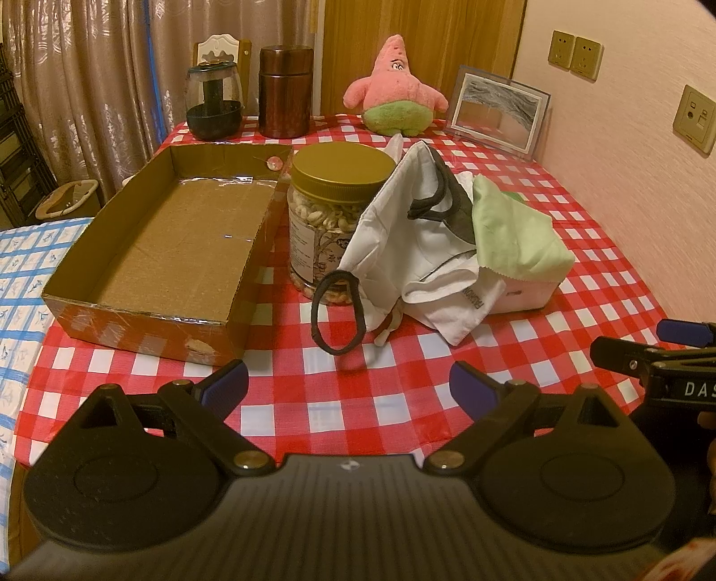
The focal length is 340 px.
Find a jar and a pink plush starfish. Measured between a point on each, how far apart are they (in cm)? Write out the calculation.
Jar: at (336, 178), depth ~ 25.3 cm
Pink plush starfish: at (391, 83), depth ~ 58.6 cm
Difference across the image ~ 33.4 cm
Depth difference = 58.6 - 25.3 = 33.3 cm
Straight-line distance = sqrt(difference across the image**2 + depth difference**2) = sqrt(33.4**2 + 33.3**2) = 47.2 cm
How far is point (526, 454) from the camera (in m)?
0.056
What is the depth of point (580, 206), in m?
0.530
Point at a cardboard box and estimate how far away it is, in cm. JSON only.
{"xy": [160, 275], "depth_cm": 33.7}
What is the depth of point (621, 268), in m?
0.409
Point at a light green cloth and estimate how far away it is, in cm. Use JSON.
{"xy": [518, 242], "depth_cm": 27.8}
